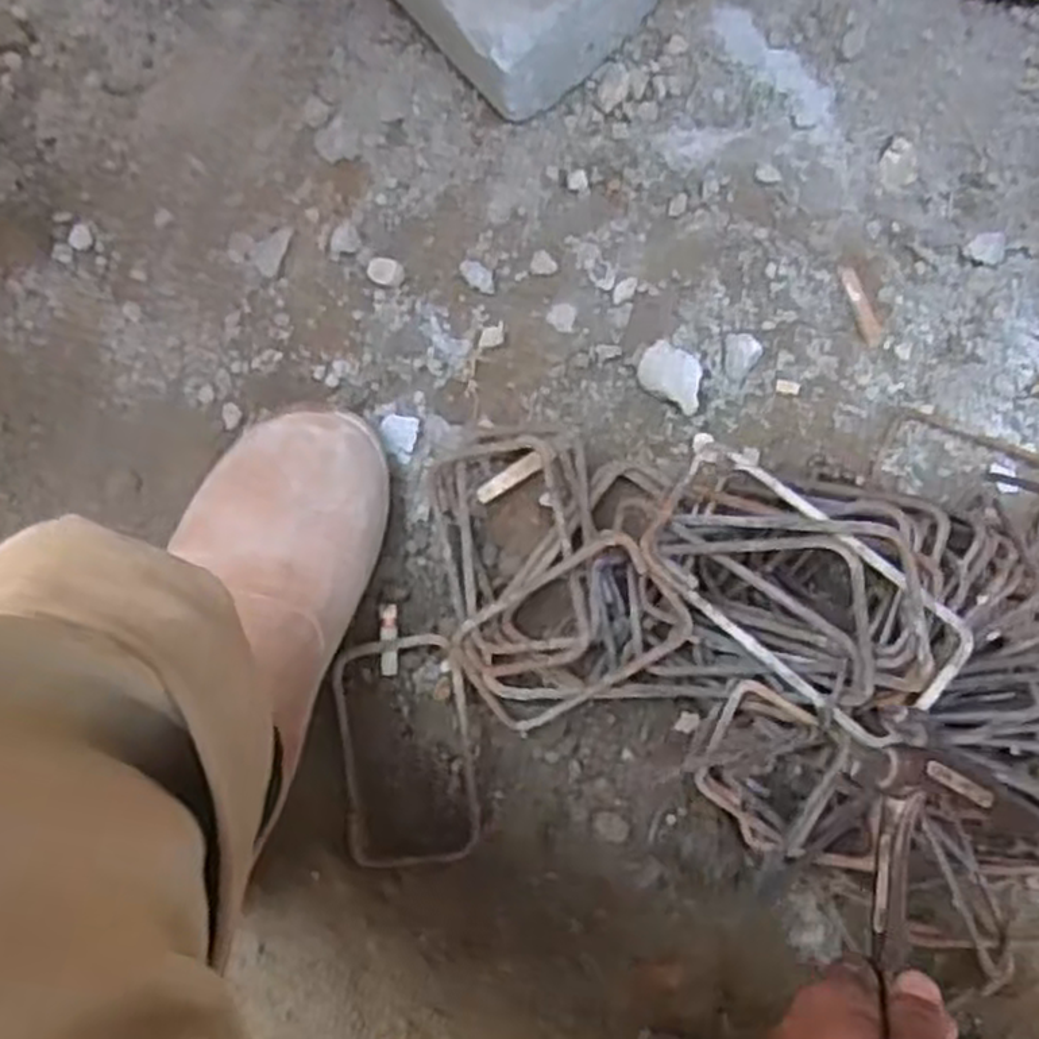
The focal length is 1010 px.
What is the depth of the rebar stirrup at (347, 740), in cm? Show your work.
Edges: (390, 637), (415, 866)
Actual size ≈ 12.4 cm
Size in the image = sqrt((415 - 390)^2 + (866 - 637)^2) = 230 px
Distance from the camera = focal length * actual size / size in the image = 1010 * 12.4 / 230 = 54.5 cm
